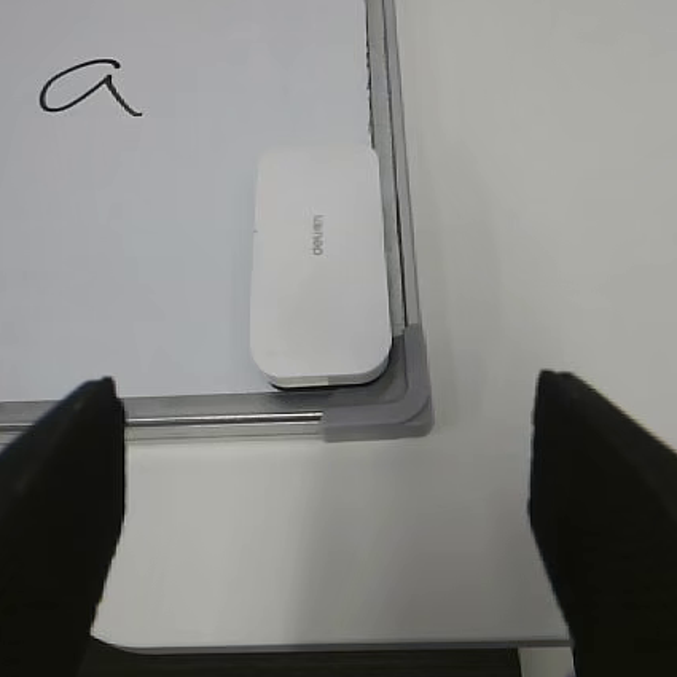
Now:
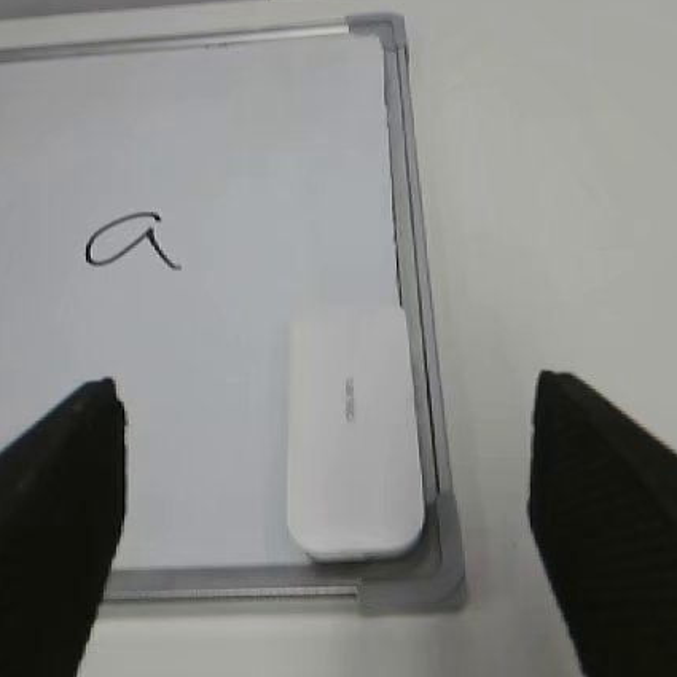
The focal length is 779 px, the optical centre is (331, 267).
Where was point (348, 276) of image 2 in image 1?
[317, 121]
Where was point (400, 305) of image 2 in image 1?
[373, 149]
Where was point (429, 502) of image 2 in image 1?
[396, 334]
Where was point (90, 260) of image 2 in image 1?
[44, 107]
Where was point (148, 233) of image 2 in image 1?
[107, 80]
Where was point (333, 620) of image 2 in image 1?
[297, 445]
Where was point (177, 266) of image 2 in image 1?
[138, 113]
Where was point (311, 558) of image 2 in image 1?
[275, 385]
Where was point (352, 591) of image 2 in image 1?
[317, 416]
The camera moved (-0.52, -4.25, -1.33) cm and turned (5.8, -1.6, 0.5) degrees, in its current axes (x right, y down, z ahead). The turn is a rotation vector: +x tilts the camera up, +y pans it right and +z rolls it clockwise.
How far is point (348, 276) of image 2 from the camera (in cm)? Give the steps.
In image 1: (317, 121)
Lens distortion: small
Without the rotation = (317, 121) rotated by (-5.8, 1.6, -0.5) degrees = (338, 201)
Shift in y = 201 - 276 = -75 px
Pixels from centre = 201 - 267 = -66 px
Depth = (focal length * move down - pixels from centre * move ahead) / shift = (779 * (-4.25) - (-66) * (-1.33)) / (-75) = (-3310.75 - 87.78) / (-75) = -3398.53 / (-75) = 45.3 cm
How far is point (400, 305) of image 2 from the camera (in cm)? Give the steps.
In image 1: (373, 149)
Lens distortion: small
Without the rotation = (373, 149) rotated by (-5.8, 1.6, -0.5) degrees = (394, 228)
Shift in y = 228 - 305 = -77 px
Pixels from centre = 228 - 267 = -39 px
Depth = (focal length * move down - pixels from centre * move ahead) / shift = (779 * (-4.25) - (-39) * (-1.33)) / (-77) = (-3310.75 - 51.87) / (-77) = -3362.62 / (-77) = 43.7 cm
